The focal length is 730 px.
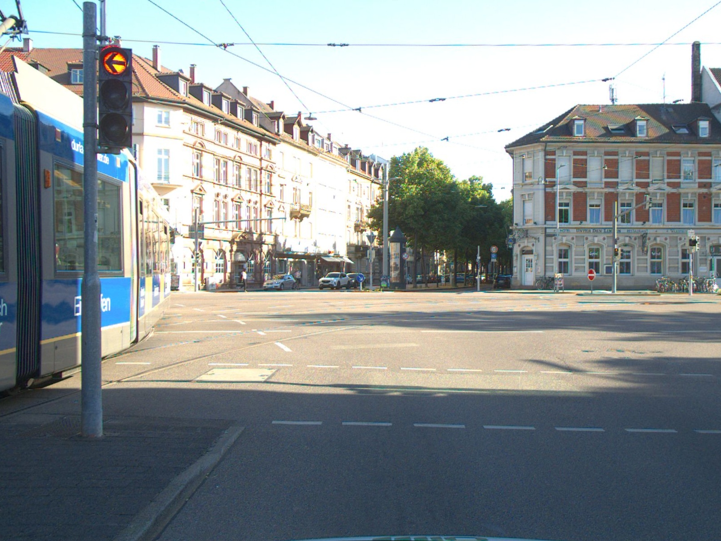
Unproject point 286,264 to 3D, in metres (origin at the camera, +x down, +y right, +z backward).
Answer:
(-0.58, -8.01, -79.46)

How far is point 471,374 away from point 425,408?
250cm

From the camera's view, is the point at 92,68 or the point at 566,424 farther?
the point at 566,424

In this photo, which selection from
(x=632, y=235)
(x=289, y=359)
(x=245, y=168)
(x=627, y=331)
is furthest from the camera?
(x=245, y=168)

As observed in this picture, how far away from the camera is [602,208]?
57156 millimetres

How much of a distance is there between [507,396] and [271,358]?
4.33 m

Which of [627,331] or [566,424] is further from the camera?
[627,331]

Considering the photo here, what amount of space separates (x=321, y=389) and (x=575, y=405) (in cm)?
296

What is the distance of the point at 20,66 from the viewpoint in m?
7.93

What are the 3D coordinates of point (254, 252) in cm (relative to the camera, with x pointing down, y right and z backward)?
(-169, -1055, -7291)

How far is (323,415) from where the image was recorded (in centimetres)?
744

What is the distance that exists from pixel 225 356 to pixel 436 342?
4403mm

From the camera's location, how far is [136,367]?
10398 mm

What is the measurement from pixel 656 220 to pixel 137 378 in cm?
5840

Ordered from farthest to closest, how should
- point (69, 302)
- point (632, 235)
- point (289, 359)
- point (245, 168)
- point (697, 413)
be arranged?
1. point (245, 168)
2. point (632, 235)
3. point (289, 359)
4. point (69, 302)
5. point (697, 413)

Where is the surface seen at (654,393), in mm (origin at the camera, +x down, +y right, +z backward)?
(1456, 3638, -8868)

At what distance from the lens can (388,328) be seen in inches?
672

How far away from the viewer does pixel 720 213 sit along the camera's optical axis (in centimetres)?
5765

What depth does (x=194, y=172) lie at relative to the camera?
61489 mm

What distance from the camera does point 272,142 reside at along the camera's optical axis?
2986 inches

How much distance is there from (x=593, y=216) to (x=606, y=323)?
41.1 metres

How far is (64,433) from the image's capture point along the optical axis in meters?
6.44

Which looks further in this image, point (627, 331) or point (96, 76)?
point (627, 331)
